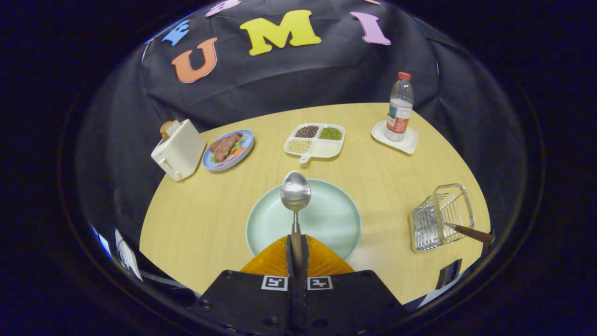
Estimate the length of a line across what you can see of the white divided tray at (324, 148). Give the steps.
Real size ≈ 16.1 cm
Opposite edges: (285, 143), (343, 143)
Apparent size = 343 - 285 = 58 px
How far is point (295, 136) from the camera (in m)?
0.444
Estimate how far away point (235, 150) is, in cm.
44.0
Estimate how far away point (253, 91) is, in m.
0.626
